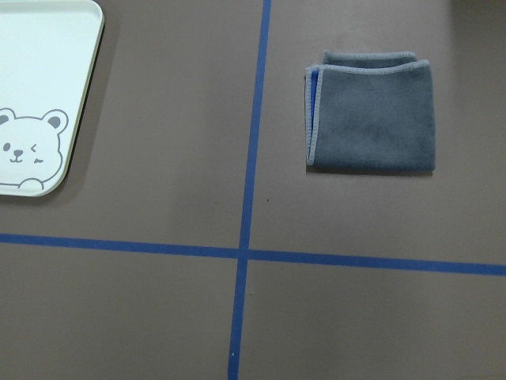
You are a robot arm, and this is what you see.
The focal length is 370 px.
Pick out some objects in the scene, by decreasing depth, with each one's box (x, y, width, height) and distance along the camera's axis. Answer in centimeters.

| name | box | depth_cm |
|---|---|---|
| white bear tray | [0, 0, 104, 196] | 46.7 |
| gray folded cloth | [305, 51, 130, 121] | 38.1 |

